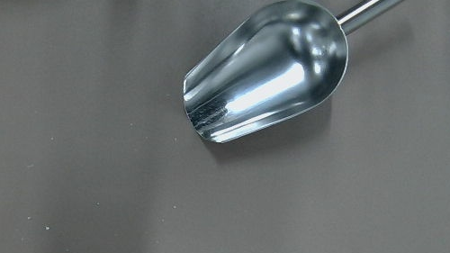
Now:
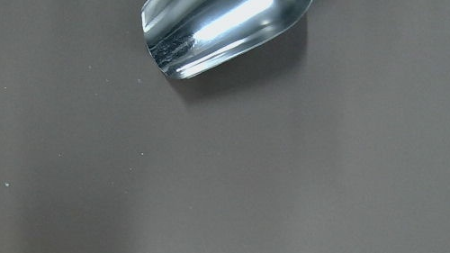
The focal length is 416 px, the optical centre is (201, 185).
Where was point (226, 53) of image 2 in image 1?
[257, 123]
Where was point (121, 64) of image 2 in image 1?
[159, 123]
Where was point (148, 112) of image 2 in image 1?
[182, 168]
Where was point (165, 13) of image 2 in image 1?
[204, 83]
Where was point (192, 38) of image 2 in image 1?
[227, 106]
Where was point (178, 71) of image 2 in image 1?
[212, 136]
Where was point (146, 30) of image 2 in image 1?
[185, 97]
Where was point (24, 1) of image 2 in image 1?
[75, 61]
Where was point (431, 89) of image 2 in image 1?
[443, 163]
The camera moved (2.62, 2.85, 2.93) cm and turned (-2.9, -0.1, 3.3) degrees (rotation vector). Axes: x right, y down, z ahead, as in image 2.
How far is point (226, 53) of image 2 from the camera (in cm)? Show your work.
In image 1: (257, 123)
Lens distortion: small
Corrected for the turn = (257, 123) rotated by (2.9, 0.1, -3.3) degrees = (254, 98)
Shift in y = 98 - 53 = 45 px
Pixels from centre = 98 - 185 = -87 px
Depth = (focal length · move down - pixels from centre · move ahead) / shift = (416 · 2.85 - (-87) · 2.93) / 45 = (1185.6 - (-254.91)) / 45 = 1440.51 / 45 = 32.0 cm
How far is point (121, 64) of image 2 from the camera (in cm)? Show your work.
In image 1: (159, 123)
Lens distortion: small
Corrected for the turn = (159, 123) rotated by (2.9, 0.1, -3.3) degrees = (155, 104)
Shift in y = 104 - 64 = 40 px
Pixels from centre = 104 - 185 = -81 px
Depth = (focal length · move down - pixels from centre · move ahead) / shift = (416 · 2.85 - (-81) · 2.93) / 40 = (1185.6 - (-237.33)) / 40 = 1422.93 / 40 = 35.6 cm
